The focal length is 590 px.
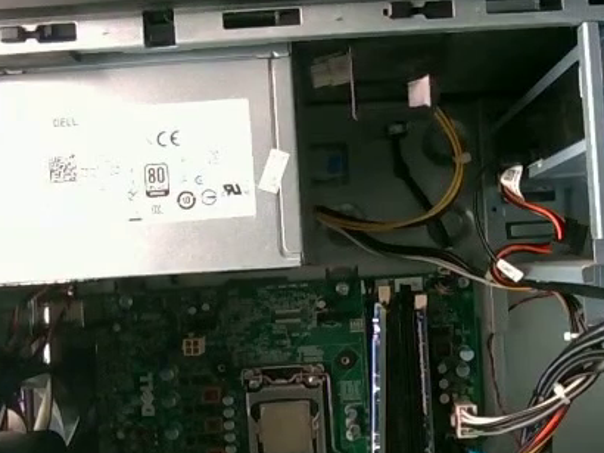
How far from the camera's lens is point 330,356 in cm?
34.9

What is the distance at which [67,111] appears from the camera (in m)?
0.221

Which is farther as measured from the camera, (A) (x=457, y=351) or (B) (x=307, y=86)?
(A) (x=457, y=351)

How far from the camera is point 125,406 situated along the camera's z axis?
0.355 meters

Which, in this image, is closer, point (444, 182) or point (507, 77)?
point (507, 77)

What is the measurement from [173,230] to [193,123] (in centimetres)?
4.0

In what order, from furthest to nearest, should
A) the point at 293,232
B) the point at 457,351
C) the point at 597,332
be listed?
the point at 457,351, the point at 597,332, the point at 293,232

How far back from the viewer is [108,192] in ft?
0.717

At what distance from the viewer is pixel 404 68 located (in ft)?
0.707

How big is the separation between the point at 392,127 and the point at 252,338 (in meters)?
0.154

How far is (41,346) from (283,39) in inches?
7.83

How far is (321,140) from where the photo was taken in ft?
1.207

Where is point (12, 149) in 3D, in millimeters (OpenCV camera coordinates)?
(-105, -27, 222)

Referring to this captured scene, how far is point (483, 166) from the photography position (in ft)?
1.163

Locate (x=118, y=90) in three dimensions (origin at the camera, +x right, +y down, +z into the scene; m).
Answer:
(-0.066, -0.049, 0.220)

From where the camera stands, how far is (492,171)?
353 mm

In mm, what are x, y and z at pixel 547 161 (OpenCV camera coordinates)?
(113, -30, 264)

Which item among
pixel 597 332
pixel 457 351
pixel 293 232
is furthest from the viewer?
pixel 457 351

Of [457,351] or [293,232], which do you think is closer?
[293,232]

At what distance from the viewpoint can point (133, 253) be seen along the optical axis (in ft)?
0.711

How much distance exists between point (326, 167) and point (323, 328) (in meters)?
0.099

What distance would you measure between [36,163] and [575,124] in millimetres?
207
